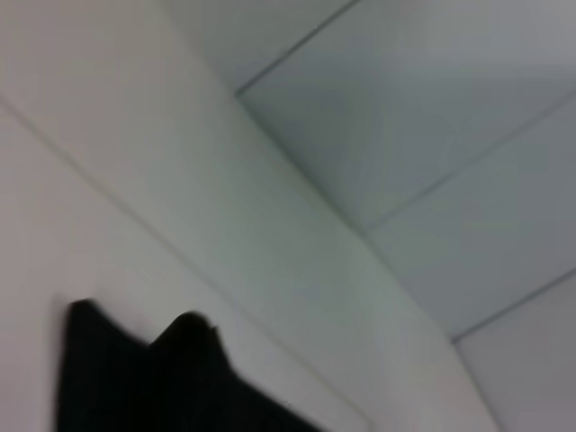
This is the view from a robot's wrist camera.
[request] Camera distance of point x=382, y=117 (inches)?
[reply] Roughly 38.7 in
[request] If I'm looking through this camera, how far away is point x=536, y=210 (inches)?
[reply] Roughly 42.8 in
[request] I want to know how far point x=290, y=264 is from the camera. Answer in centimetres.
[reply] Roughly 57.8 cm
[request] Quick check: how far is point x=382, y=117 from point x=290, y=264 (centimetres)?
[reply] Roughly 49.8 cm
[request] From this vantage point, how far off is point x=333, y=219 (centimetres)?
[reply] Roughly 91.8 cm
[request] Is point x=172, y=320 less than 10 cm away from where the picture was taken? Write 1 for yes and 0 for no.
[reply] 0
